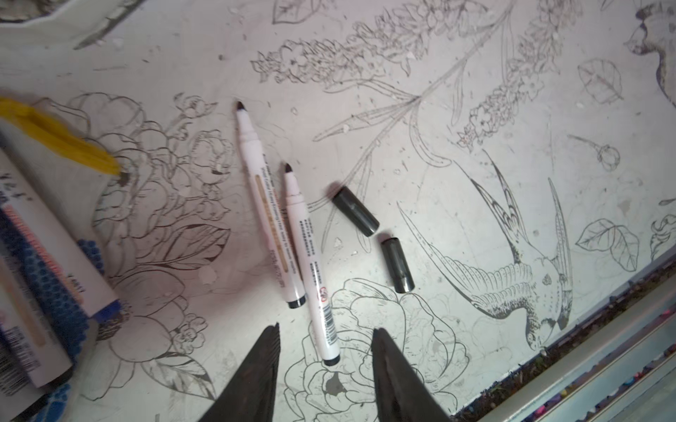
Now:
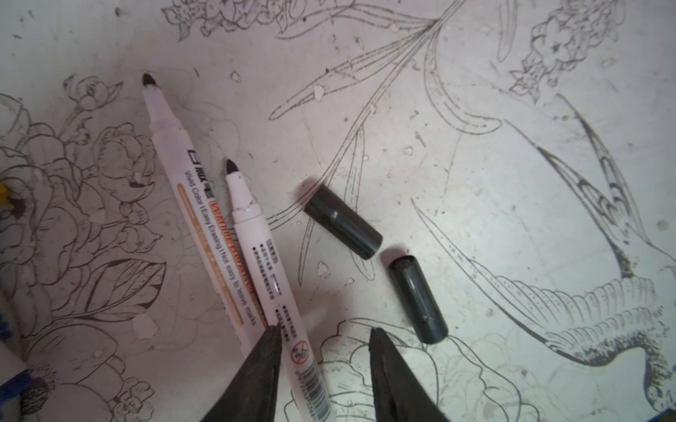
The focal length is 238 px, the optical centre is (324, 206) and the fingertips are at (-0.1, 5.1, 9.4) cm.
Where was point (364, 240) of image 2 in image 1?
[368, 225]
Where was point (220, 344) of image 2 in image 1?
[262, 291]
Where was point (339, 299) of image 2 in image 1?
[347, 264]
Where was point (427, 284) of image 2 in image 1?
[404, 257]
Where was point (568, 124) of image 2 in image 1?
[487, 167]
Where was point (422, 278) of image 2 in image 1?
[401, 253]
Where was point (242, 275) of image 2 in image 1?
[289, 240]
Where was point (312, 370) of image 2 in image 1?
[328, 308]
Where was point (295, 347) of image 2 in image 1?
[320, 290]
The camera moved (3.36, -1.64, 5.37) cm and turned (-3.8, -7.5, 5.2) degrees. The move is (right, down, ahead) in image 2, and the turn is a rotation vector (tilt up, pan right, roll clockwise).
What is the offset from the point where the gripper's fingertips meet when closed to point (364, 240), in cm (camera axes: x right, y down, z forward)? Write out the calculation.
Match in image 1: (368, 225)
Lens distortion: small
Corrected for the turn = (368, 225) rotated by (3.8, 7.5, -5.2) degrees = (402, 204)
Disparity in x = 402 - 364 = 38 px
Pixels from centre = 402 - 324 = 78 px
Depth = (focal length * move right - pixels from centre * move ahead) / disparity = (238 * 3.36 - 78 * 5.37) / 38 = (799.68 - 418.86) / 38 = 380.82 / 38 = 10.0 cm
Right of the camera = (x - centre x) * depth / focal length = (364 - 324) * 10.0 / 238 = 1.7 cm
Down from the camera = (y - centre y) * depth / focal length = (240 - 206) * 10.0 / 238 = 1.4 cm
From the fingertips = (right, down, depth) - fingertips = (1.7, 1.4, 10.0) - (-0.1, 5.1, 9.4) = (1.8, -3.7, 0.6) cm
Between the fingers? no
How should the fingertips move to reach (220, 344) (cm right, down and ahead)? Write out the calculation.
Match in image 1: (262, 291)
Lens distortion: small
Corrected for the turn = (262, 291) rotated by (3.8, 7.5, -5.2) degrees = (302, 276)
Disparity in x = 302 - 220 = 82 px
Pixels from centre = 302 - 324 = -22 px
Depth = (focal length * move right - pixels from centre * move ahead) / disparity = (238 * 3.36 - (-22) * 5.37) / 82 = (799.68 - (-118.14)) / 82 = 917.82 / 82 = 11.2 cm
Right of the camera ≈ -4.9 cm
Down from the camera ≈ 6.1 cm
From the fingertips = (right, down, depth) - fingertips = (-4.9, 6.1, 11.2) - (-0.1, 5.1, 9.4) = (-4.8, 1.0, 1.8) cm
Between the fingers? maybe
